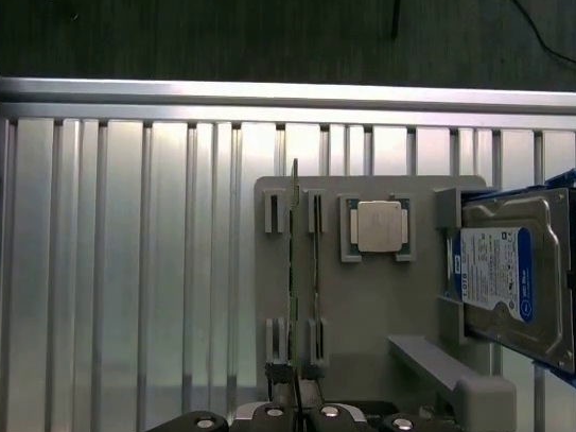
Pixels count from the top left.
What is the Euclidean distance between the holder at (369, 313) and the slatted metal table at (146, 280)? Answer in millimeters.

198 millimeters

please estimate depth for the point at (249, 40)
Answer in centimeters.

124 centimeters

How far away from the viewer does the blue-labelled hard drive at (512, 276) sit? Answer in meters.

0.27 meters

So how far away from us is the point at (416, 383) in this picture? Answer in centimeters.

37 centimeters

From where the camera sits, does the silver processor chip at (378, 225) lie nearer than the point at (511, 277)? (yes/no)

No

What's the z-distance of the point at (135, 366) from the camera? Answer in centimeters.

36 centimeters

